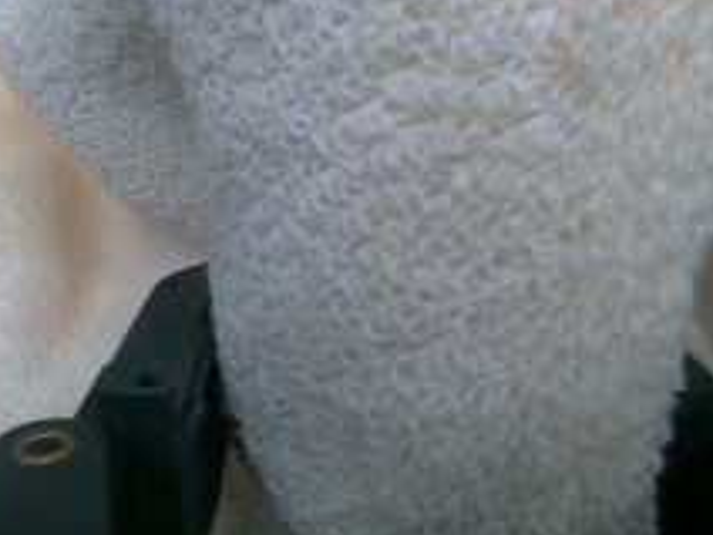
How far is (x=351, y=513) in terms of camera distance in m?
0.077

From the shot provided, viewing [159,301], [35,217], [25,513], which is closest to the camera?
[25,513]

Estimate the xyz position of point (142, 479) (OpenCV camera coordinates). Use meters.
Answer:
(-0.022, 0.022, 0.073)

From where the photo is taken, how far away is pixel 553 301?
6.8 cm

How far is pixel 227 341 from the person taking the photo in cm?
8.0

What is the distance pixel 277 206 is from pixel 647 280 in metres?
0.035

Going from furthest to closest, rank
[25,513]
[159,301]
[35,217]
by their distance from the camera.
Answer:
[35,217], [159,301], [25,513]

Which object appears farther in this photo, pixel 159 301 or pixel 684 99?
pixel 159 301

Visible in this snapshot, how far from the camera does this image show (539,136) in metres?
0.065

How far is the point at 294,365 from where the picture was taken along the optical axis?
7.5 centimetres

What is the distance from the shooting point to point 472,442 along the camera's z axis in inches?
2.78

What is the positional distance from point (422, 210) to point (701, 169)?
2.5 cm

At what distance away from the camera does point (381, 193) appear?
0.067 metres

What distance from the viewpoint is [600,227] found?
0.067 meters

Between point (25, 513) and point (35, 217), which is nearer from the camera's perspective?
point (25, 513)

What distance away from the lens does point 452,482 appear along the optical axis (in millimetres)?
72

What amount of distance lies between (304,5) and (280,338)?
1.27 inches

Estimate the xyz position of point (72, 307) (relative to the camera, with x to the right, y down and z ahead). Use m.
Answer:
(-0.053, 0.008, 0.132)

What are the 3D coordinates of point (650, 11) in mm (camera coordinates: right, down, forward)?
(25, -22, 64)

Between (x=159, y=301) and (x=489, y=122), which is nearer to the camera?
(x=489, y=122)

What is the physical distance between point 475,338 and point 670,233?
0.064ft
